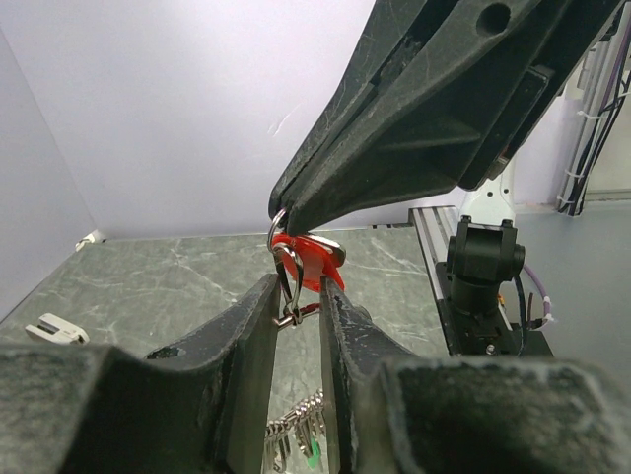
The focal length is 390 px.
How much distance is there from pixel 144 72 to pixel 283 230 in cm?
69.8

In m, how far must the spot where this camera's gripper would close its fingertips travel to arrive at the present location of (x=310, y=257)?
0.014

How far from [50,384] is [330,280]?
0.354 ft

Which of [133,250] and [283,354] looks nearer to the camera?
[283,354]

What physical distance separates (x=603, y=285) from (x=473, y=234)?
277mm

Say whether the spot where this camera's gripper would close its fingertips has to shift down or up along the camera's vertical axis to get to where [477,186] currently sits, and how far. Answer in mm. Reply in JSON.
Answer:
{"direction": "up", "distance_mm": 40}

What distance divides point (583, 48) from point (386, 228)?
2.106 ft

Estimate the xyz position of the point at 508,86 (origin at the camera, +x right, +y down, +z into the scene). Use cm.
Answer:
(6.4, -5.0, 12.6)

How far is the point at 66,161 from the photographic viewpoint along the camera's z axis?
796 millimetres

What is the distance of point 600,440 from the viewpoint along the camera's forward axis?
0.097ft

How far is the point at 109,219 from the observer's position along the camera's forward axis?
0.870m

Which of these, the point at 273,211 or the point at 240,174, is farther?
the point at 240,174

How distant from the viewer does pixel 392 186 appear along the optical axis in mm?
140

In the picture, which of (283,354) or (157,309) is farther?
(157,309)

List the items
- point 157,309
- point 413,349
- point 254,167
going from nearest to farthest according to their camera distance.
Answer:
point 413,349 → point 157,309 → point 254,167

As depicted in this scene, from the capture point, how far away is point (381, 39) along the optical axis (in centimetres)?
11.2

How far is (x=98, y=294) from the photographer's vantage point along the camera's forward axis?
67.8cm

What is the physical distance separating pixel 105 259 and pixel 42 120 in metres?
0.292

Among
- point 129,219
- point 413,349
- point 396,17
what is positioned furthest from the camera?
point 129,219

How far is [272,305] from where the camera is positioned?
0.127 metres

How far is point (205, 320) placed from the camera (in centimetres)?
59.9

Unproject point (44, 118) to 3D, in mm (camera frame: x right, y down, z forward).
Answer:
(-528, -238, 747)

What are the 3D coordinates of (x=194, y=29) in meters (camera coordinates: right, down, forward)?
(-0.202, -0.355, 0.645)

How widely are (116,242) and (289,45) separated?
1.754 feet

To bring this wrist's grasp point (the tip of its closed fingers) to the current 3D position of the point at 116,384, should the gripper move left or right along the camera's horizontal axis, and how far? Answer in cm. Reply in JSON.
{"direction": "left", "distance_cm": 2.1}

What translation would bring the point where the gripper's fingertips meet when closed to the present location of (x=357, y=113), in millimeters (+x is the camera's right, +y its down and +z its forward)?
(11, -55, -38)

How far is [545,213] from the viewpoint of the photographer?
29.47 inches
